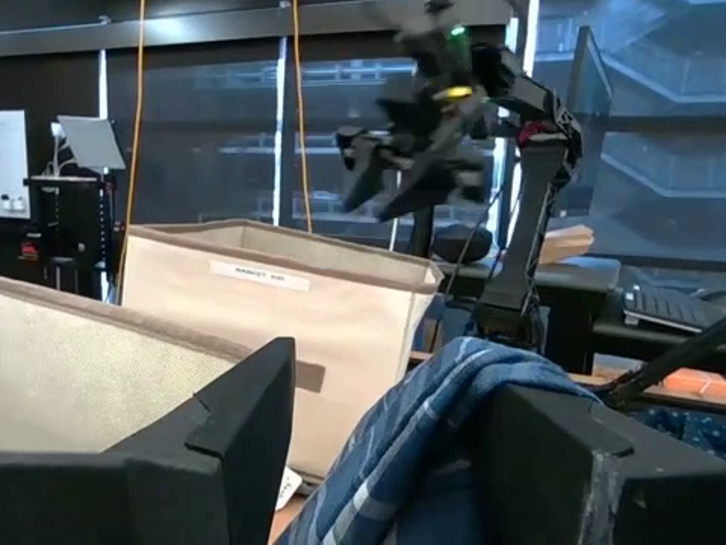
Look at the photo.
Can you tell how far pixel column 83, row 226 is from the camera, in m? No need to be exact.
Answer:
About 2.7 metres.
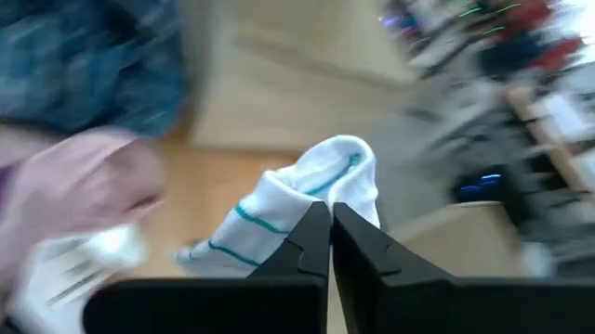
Can you tell how far pixel column 185, row 71 is from the camera, in m? No need to be exact.
Answer:
About 0.3 metres.
